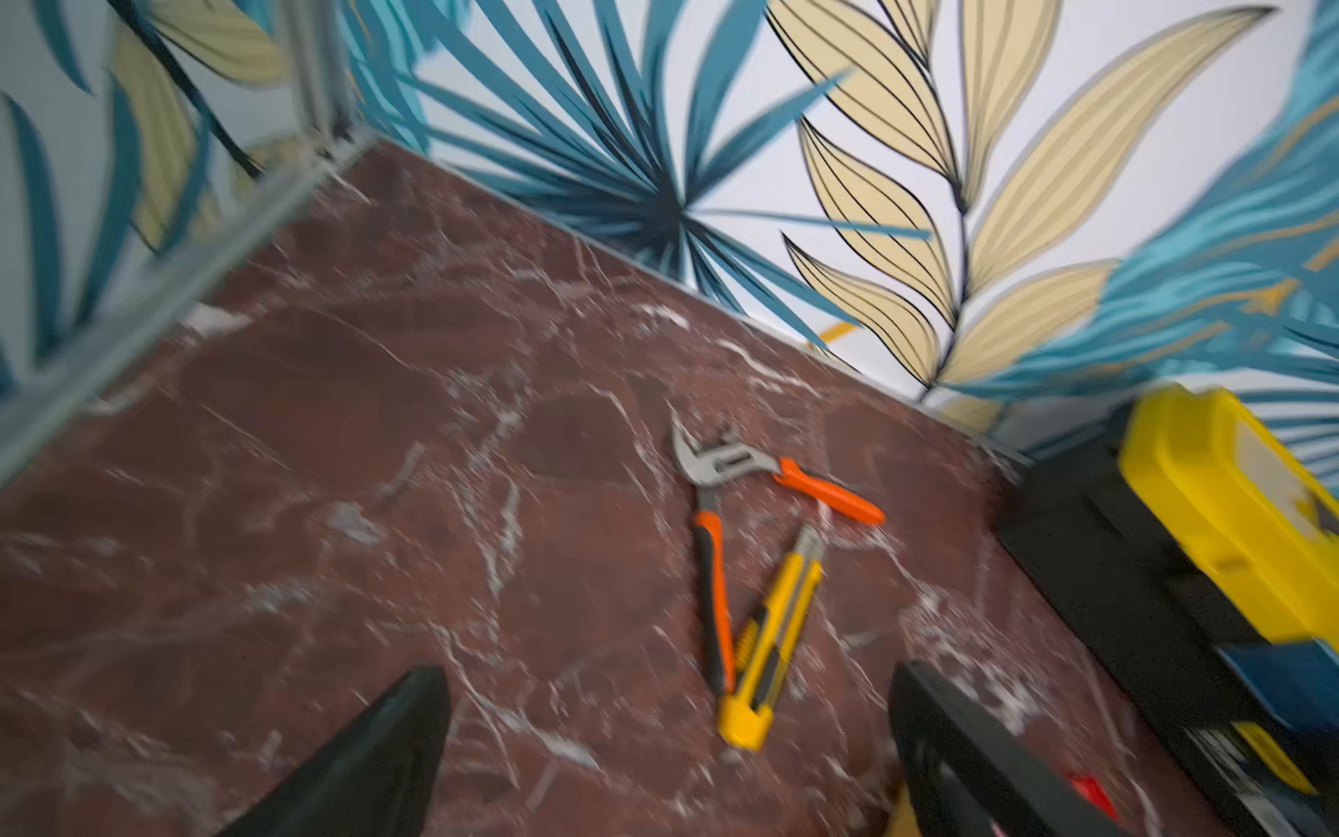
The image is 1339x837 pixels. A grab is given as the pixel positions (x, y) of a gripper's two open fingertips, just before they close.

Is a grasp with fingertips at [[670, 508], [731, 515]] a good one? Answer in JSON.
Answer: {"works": true}

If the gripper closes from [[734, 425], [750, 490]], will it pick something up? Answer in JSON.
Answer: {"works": true}

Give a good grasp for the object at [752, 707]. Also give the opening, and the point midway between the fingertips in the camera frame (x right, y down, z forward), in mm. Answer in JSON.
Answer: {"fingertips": [[652, 426], [728, 515]], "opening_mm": 89, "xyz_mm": [17, 40, 371]}

